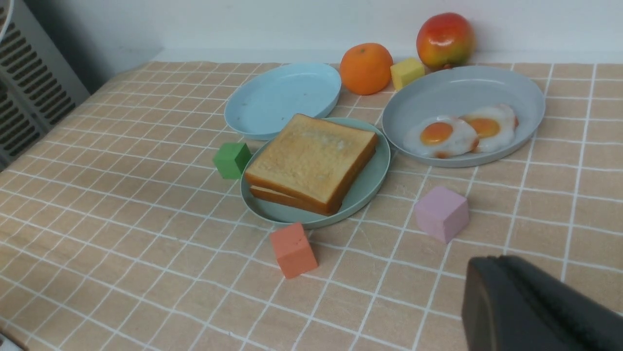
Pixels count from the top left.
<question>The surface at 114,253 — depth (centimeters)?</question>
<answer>About 54.2 centimeters.</answer>
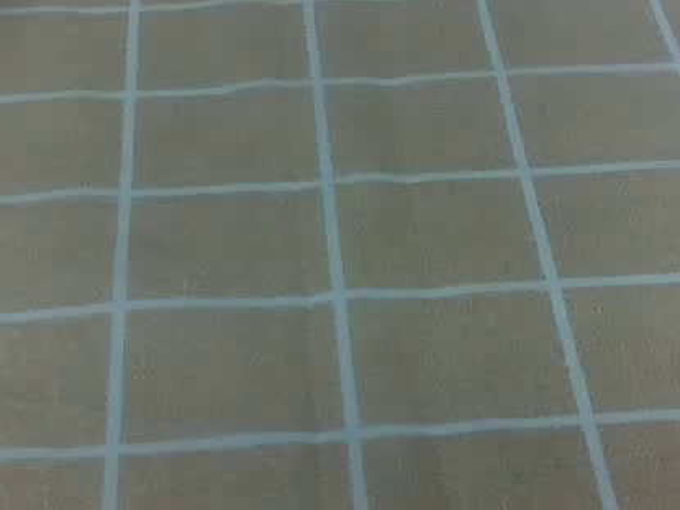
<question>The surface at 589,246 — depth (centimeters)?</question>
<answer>About 33.2 centimeters.</answer>
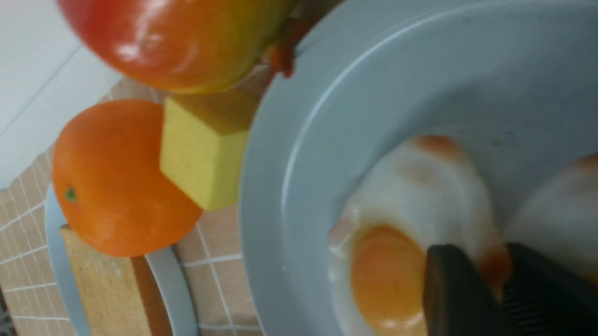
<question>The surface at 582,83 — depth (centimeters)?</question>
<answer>About 10.3 centimeters.</answer>
